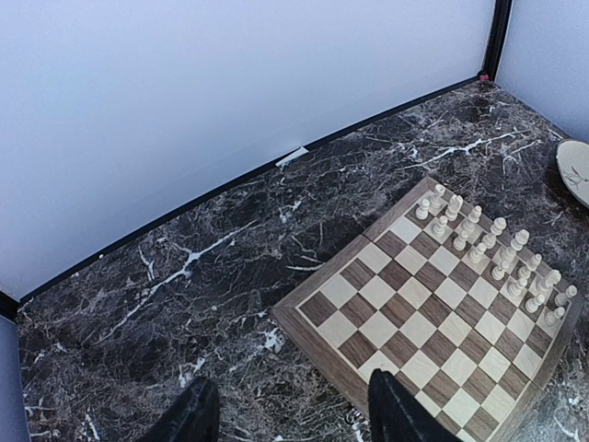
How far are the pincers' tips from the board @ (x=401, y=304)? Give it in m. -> 0.257 metres.
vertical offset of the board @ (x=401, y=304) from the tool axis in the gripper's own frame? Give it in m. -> Down: 0.122 metres.
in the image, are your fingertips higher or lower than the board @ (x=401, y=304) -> Lower.
